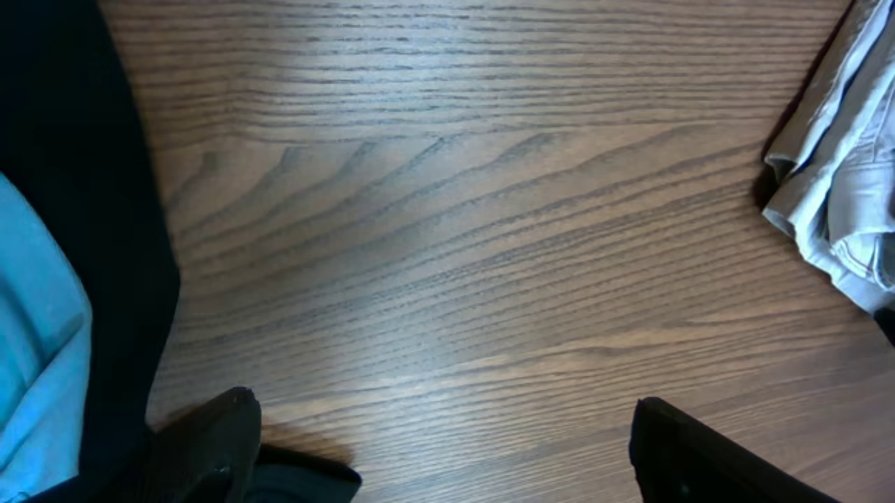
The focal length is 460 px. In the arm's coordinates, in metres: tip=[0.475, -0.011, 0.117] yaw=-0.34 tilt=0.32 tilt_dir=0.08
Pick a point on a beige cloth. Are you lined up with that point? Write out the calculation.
Beige cloth: at (831, 154)
Where the gripper would land: (368, 242)
Gap right in the image ≈ 0.258 m
Gap up in the image ≈ 0.036 m
Image right, in the arm's axes = (cos(yaw), sin(yaw)) = (cos(-0.34), sin(-0.34)) = (0.943, -0.333)
Image up, in the arm's axes = (-sin(yaw), cos(yaw)) = (0.333, 0.943)
Move = gap right * image right + gap up * image up = 0.258 * (0.943, -0.333) + 0.036 * (0.333, 0.943) = (0.255, -0.052) m
Target = tip + move = (0.475, -0.011) + (0.255, -0.052) = (0.730, -0.063) m
Distance to move = sqrt(0.255^2 + (-0.052)^2) = 0.260 m
Lined up (within 0.02 m)? 0.260 >= 0.02, so no
